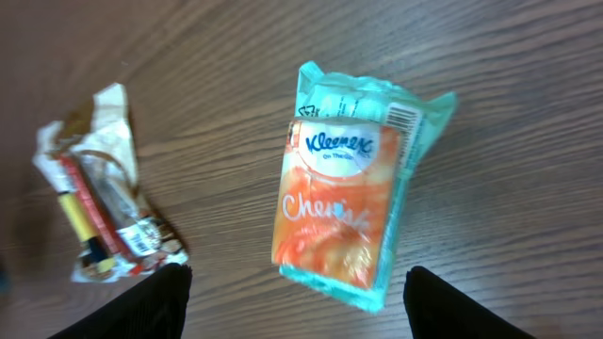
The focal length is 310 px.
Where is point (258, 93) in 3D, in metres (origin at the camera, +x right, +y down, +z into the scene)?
(-0.037, -0.069, 0.283)

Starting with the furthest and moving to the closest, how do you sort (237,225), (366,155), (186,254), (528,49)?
(186,254), (237,225), (528,49), (366,155)

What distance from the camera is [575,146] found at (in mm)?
213

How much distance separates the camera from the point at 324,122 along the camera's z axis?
140mm

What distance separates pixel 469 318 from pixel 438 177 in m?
0.203

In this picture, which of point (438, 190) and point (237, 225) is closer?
point (438, 190)

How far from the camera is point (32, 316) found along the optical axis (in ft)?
1.664

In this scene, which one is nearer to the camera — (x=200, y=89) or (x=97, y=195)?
(x=200, y=89)

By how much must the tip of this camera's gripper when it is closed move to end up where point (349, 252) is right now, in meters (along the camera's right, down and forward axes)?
(0.024, 0.005, 0.049)

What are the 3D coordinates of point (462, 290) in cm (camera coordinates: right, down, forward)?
(14.1, 10.6, 26.2)

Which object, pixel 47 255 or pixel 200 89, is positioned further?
pixel 47 255

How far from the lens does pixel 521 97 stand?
0.711 ft

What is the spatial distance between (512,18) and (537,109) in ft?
0.217

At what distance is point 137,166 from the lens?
13.91 inches

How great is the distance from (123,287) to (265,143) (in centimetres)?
30.2

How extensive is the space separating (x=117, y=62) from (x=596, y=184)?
44.2 centimetres

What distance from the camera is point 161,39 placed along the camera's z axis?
0.304m

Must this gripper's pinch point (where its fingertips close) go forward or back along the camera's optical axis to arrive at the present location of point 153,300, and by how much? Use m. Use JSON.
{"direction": "back", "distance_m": 0.021}

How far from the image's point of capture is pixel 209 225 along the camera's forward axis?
0.337 metres

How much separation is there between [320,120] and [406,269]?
194 millimetres

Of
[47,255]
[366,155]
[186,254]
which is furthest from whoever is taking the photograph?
[47,255]

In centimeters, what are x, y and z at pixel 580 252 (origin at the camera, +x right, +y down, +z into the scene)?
(21.0, 6.3, 22.6)

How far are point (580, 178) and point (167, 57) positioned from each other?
14.42 inches

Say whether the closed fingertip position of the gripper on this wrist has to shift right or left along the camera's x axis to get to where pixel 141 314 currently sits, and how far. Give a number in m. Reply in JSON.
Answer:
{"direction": "left", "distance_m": 0.035}

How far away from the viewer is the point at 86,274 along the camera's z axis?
0.364m

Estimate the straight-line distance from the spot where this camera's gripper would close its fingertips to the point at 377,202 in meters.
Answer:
0.057

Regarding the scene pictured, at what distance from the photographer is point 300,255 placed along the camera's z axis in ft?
0.499
